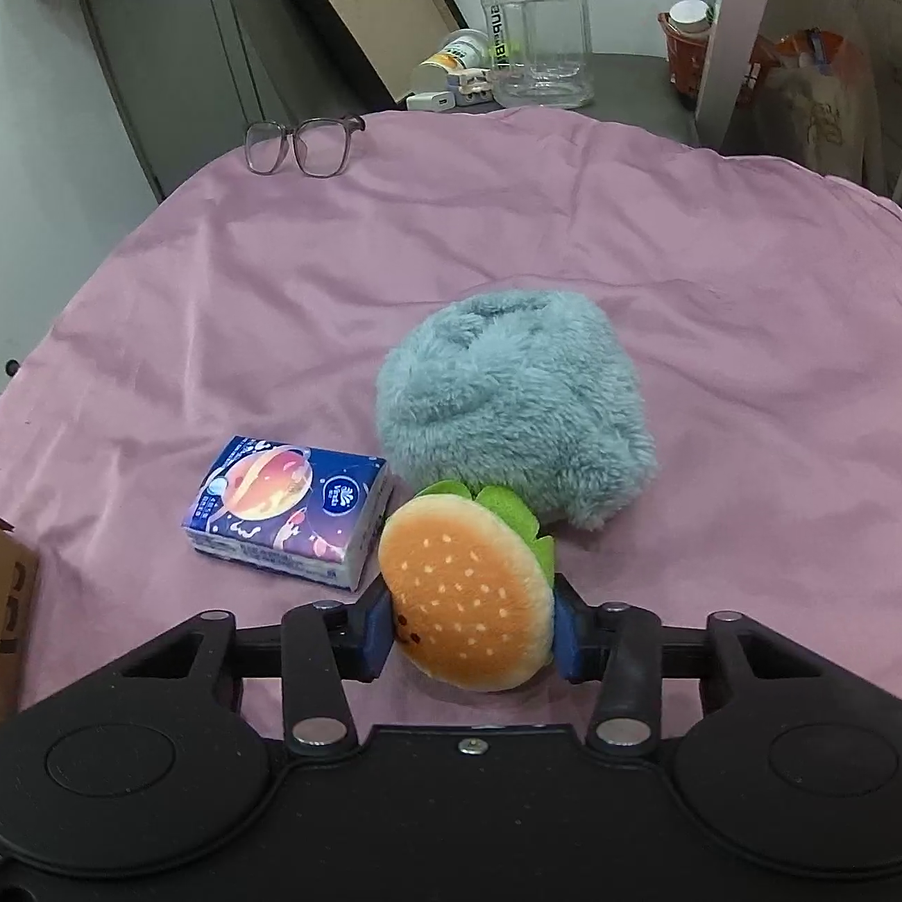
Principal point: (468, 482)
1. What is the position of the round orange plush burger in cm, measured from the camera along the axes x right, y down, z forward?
(-0.1, 3.1, 11.2)
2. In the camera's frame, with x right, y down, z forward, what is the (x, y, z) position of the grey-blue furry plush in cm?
(1.1, -0.9, 13.4)
